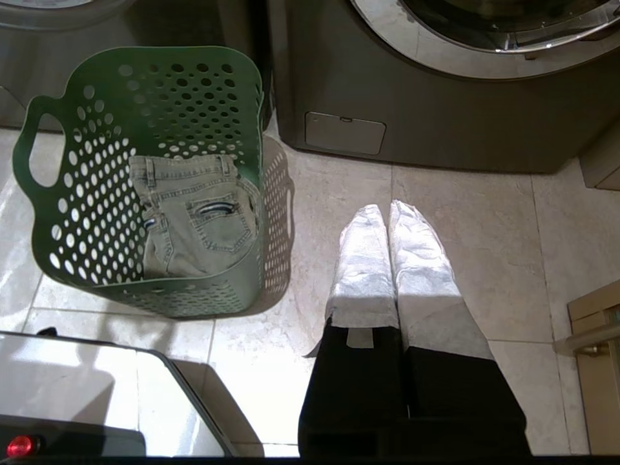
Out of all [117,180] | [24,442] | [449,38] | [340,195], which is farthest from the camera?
[340,195]

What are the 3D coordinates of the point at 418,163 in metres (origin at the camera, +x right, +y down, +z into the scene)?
(0.243, -0.155, 0.912)

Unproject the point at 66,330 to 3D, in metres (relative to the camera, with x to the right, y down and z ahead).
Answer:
(-0.438, 0.178, 0.795)

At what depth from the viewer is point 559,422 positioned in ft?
2.380

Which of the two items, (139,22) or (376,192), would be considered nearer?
(139,22)

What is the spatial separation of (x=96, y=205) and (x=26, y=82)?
33.6 centimetres

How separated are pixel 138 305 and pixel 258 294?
0.209 m

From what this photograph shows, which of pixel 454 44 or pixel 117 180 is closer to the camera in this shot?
pixel 454 44

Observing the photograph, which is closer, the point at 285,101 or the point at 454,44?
the point at 454,44

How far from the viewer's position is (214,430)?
1.675ft

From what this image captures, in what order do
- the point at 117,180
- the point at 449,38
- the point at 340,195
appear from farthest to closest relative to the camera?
the point at 340,195, the point at 117,180, the point at 449,38

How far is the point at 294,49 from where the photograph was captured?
2.266 ft

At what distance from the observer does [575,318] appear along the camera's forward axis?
30.65 inches

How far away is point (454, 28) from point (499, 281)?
0.503 m

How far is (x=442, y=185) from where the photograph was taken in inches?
36.18

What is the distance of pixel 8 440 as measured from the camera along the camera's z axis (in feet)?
1.640

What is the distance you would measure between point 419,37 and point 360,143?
0.963 feet

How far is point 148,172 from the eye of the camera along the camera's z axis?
0.779m

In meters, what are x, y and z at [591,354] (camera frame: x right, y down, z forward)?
(0.517, 0.225, 0.714)

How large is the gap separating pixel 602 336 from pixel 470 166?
44.1cm

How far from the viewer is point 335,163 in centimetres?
93.6

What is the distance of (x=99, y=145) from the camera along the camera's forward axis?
695 mm

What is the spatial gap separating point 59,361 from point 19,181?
0.723 ft
